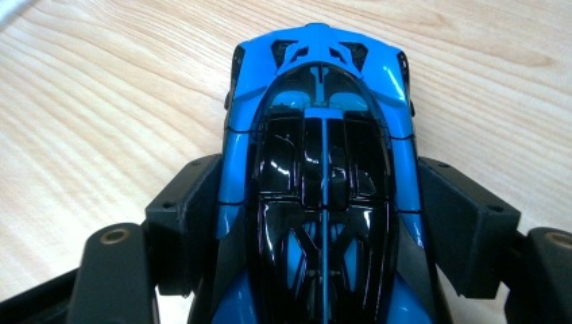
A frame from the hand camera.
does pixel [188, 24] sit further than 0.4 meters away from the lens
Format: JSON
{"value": false}
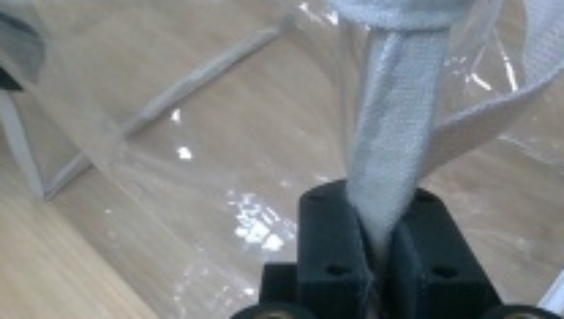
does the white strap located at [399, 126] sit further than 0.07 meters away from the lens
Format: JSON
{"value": true}
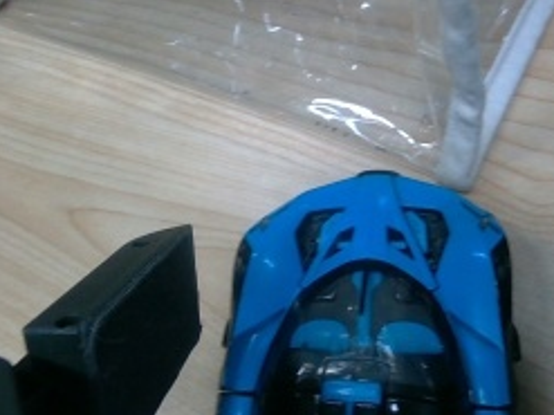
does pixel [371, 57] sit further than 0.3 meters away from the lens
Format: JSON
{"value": false}
